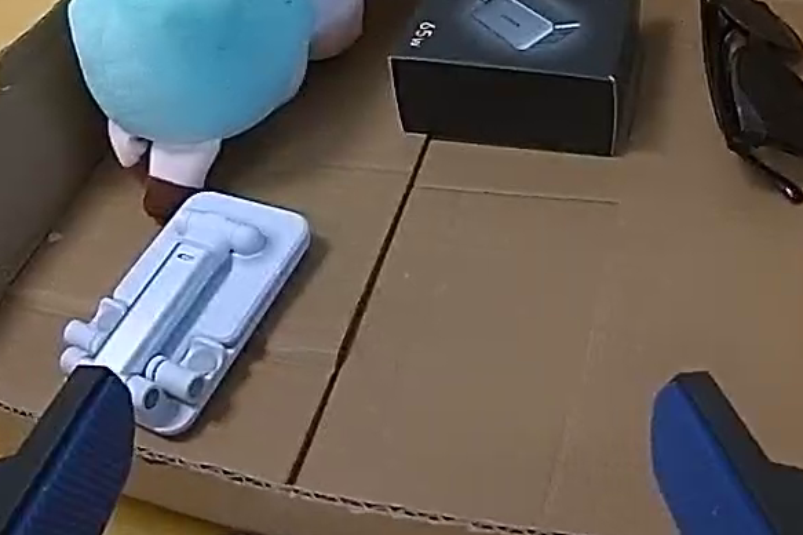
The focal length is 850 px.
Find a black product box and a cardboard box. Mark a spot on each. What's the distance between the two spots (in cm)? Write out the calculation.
Black product box: pixel (518, 47), depth ≈ 35.7 cm
Cardboard box: pixel (441, 401), depth ≈ 28.6 cm
Difference across the image ≈ 13.6 cm
Depth difference = 35.7 − 28.6 = 7.1 cm
Straight-line distance = √(difference across the image² + depth difference²) = √(13.6² + 7.1²) = 15.3 cm
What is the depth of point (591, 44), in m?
0.352
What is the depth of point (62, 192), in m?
0.393
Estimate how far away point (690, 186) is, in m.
0.340
